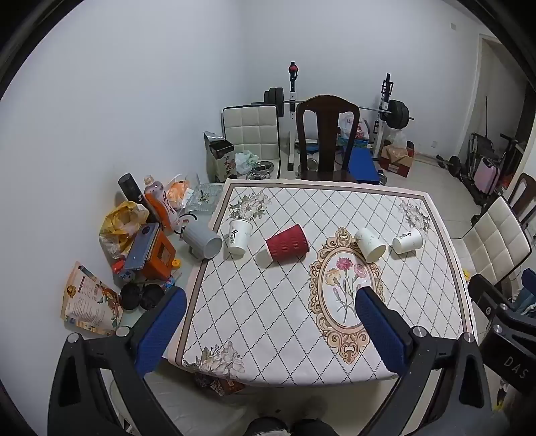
**Question:** How far does the yellow bag at pixel (122, 221) lie from the point of view of this shot (centimeters)? A rough figure will do.
**Answer:** 50 cm

**Question:** Could you check which is nearer to the camera, the dark wooden chair at pixel (326, 137) or the grey ribbed cup at pixel (203, 241)?
**Answer:** the grey ribbed cup

**Question:** farther from camera: the red ribbed cup at pixel (287, 246) or the table at pixel (301, 335)?
**Answer:** the red ribbed cup

**Question:** From where this photo was taken, how far away is the orange box at pixel (157, 254) (centimeters)? A rough figure will do.
**Answer:** 51 cm

**Question:** What does the white paper cup at pixel (239, 236) measure across (centimeters)? A rough figure will do.
**Answer:** 6 cm

**Question:** Estimate the camera's range to the white paper cup at pixel (239, 236). Answer in centimeters. A rough figure will do.
**Answer:** 58 cm

